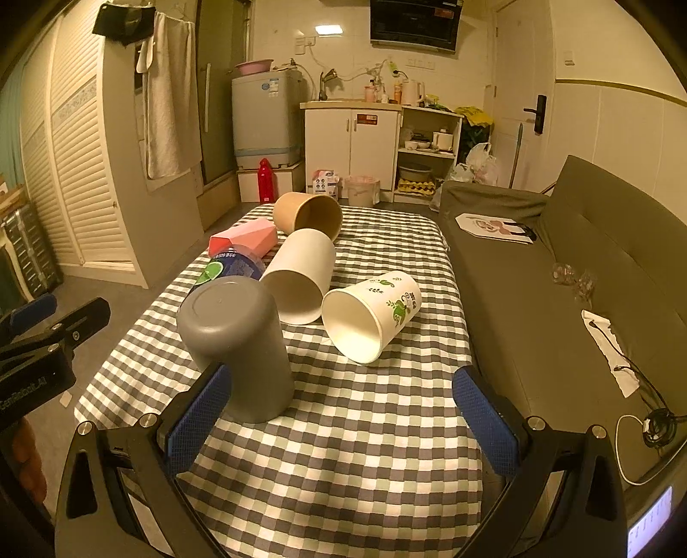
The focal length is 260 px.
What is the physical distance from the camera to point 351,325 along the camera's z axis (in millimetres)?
254

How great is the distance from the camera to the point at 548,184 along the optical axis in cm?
104.5

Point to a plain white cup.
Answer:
[300, 274]

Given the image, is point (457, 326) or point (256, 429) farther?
point (457, 326)

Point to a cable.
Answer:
(668, 429)

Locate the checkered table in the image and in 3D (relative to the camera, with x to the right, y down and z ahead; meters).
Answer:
(343, 450), at (0.000, 0.122, 0.173)

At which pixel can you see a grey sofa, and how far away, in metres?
(515,300), 0.628 metres

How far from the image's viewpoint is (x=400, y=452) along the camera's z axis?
17.0 centimetres

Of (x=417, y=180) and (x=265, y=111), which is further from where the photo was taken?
(x=417, y=180)

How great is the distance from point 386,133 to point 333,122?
401mm

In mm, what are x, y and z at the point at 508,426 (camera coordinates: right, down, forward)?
(50, 42, 60)

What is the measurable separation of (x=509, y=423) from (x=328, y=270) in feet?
0.776

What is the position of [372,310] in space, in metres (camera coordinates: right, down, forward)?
(0.023, 0.017, 0.205)

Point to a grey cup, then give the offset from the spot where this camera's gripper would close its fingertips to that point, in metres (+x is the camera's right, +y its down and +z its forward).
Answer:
(241, 343), offset (-0.059, -0.005, 0.010)

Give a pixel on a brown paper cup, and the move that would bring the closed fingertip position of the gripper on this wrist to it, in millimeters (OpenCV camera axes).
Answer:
[307,214], offset (-60, -157, 292)

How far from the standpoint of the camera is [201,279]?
0.775 feet

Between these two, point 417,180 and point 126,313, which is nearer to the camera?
point 126,313

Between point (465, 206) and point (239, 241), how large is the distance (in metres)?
1.069

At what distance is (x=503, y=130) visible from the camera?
1.490m

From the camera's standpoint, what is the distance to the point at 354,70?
1712mm

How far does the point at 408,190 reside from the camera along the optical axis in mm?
1974

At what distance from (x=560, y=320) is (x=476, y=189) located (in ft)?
2.366

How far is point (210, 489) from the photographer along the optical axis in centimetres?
13.4
